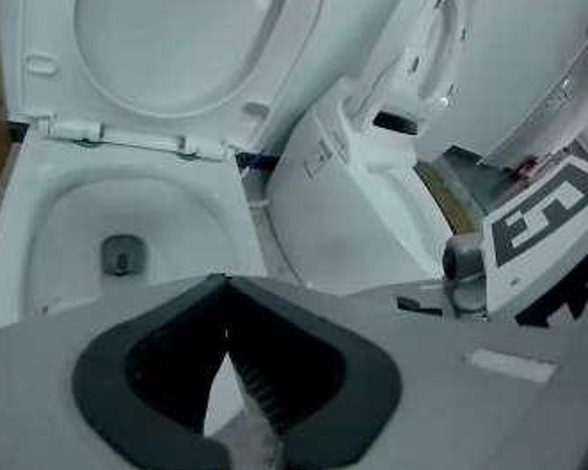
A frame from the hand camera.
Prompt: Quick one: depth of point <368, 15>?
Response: 0.599 m

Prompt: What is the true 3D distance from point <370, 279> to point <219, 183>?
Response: 0.501 m

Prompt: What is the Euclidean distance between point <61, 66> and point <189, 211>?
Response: 0.310 m

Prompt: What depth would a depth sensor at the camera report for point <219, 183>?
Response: 0.427 m

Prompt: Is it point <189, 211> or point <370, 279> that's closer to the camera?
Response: point <189, 211>

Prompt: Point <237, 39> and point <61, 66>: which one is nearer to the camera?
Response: point <61, 66>

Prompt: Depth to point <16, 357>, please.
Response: 0.046 m

